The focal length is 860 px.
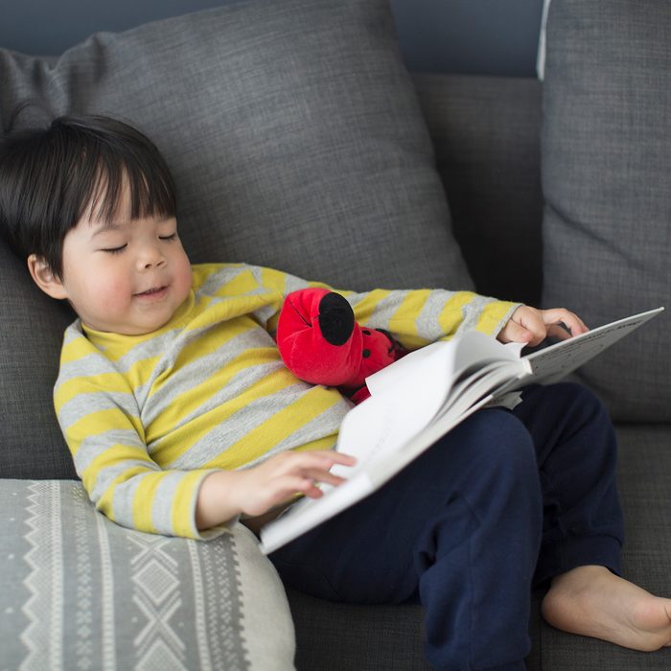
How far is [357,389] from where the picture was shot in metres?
1.19

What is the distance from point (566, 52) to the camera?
137 centimetres

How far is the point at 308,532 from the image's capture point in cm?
104

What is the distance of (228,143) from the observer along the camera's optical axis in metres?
1.29

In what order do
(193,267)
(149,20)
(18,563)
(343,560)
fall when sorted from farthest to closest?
1. (149,20)
2. (193,267)
3. (343,560)
4. (18,563)

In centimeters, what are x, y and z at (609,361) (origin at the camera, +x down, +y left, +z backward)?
(4, -43, -135)

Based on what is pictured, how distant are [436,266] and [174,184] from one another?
1.35 ft

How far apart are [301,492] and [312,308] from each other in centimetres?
28

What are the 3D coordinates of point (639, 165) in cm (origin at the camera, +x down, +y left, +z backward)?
(-26, -47, -132)

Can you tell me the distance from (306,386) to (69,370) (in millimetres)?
304

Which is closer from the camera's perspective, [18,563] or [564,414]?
[18,563]

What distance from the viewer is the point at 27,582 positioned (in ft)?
2.61

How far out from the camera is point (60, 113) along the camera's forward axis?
50.7 inches

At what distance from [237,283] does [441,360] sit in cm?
48

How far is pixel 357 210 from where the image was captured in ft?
4.29

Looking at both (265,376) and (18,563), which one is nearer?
(18,563)

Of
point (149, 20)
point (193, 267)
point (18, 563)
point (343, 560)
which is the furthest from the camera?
point (149, 20)

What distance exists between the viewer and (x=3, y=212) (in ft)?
3.72

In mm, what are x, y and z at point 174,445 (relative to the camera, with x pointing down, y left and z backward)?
(137, 200, -1071)

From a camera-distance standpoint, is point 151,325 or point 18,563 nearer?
point 18,563

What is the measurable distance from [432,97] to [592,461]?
769mm

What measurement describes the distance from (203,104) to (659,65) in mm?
703

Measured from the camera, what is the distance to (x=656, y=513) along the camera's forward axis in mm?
1190
